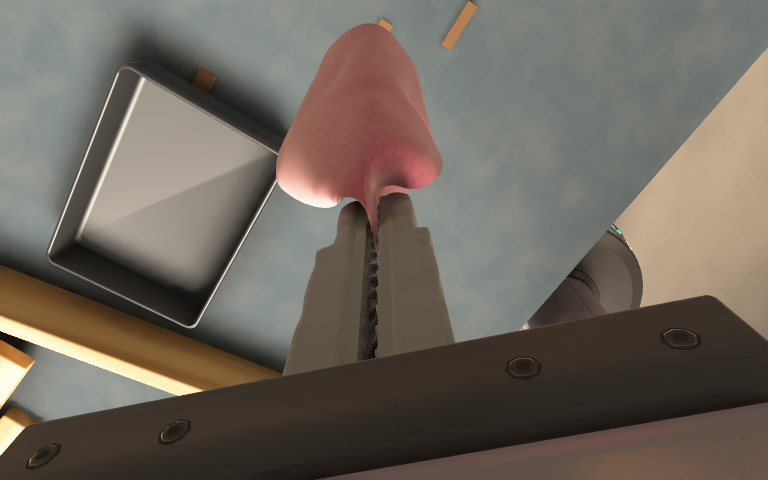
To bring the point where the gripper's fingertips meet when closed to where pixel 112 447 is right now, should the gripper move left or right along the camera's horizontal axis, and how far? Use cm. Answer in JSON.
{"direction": "left", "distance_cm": 3.8}

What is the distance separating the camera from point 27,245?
535 mm

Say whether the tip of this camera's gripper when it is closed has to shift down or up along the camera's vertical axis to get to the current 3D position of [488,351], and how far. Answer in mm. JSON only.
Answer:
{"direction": "down", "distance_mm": 21}

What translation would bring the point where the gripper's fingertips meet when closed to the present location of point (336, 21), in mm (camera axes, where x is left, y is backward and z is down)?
(42, -260, -192)

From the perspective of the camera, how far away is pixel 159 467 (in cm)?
6.6

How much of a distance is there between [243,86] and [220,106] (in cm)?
3.1

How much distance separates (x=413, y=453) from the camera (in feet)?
0.194

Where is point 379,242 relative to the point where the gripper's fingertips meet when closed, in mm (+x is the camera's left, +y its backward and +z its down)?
(0, 42, 6)

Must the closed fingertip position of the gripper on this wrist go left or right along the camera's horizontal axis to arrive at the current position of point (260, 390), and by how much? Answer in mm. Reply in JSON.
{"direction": "left", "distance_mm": 18}

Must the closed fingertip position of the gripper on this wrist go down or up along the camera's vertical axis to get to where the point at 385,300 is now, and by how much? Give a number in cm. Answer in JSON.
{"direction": "down", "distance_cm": 1.9}

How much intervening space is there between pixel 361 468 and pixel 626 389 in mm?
33

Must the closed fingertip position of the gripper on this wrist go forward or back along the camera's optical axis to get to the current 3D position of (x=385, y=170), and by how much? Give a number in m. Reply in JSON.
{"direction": "back", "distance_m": 0.021}

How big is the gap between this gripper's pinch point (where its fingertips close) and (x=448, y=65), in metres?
0.323

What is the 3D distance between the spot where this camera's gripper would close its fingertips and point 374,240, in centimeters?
3.1

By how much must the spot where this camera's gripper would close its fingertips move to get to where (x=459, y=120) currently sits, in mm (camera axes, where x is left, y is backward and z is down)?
(-75, -296, -112)

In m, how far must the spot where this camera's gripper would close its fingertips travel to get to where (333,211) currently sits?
0.339

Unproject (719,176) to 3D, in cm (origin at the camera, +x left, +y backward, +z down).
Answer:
(-89.3, -131.5, -16.9)

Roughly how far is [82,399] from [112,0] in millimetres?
473

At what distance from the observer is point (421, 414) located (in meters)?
0.064

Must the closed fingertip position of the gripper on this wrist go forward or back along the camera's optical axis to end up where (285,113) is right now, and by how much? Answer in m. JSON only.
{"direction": "forward", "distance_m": 0.293}
